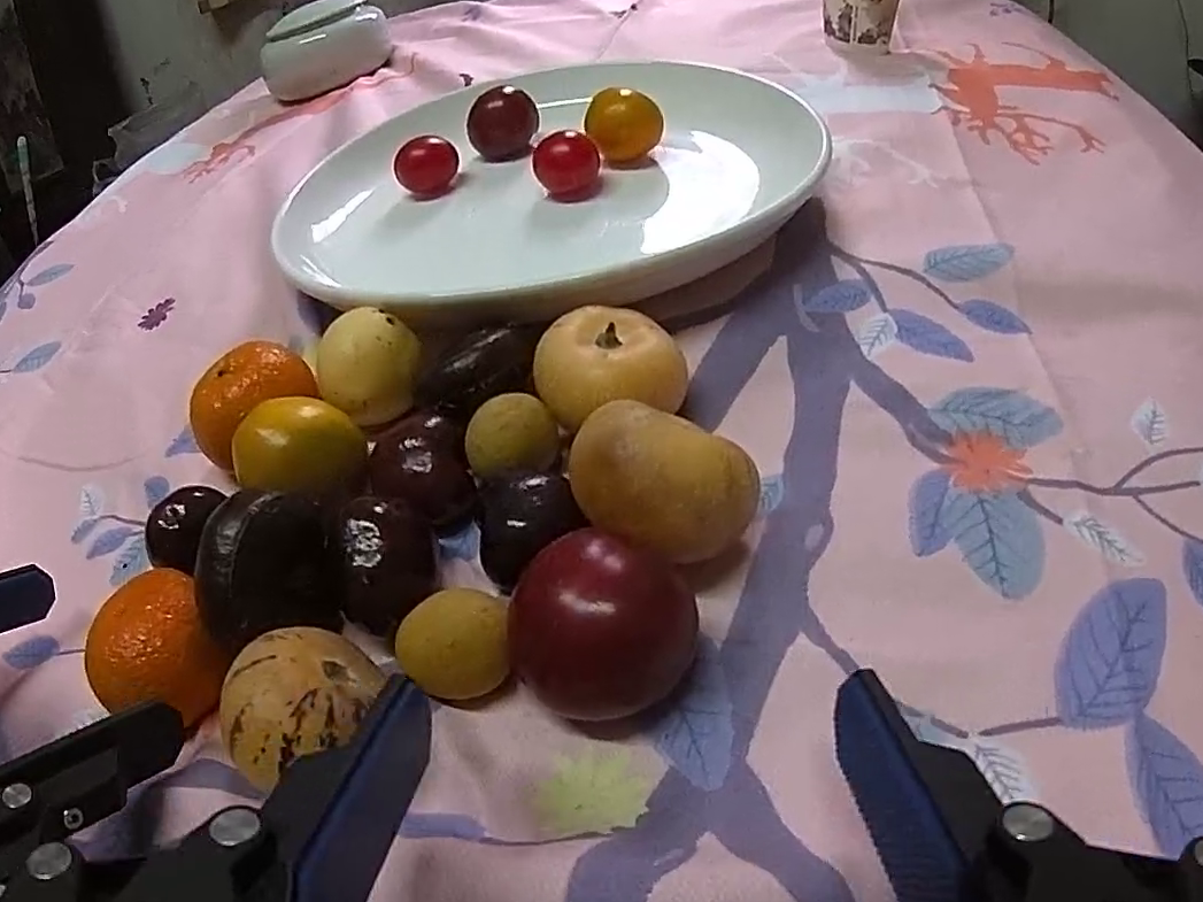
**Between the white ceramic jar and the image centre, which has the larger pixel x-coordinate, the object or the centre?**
the centre

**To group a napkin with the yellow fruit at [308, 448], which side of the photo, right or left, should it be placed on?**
left

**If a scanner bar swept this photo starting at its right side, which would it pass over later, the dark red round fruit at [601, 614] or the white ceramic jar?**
the white ceramic jar

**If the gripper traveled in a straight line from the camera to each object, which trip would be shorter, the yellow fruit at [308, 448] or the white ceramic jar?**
the yellow fruit

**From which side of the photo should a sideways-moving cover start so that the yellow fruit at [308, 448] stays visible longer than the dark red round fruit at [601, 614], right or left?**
right

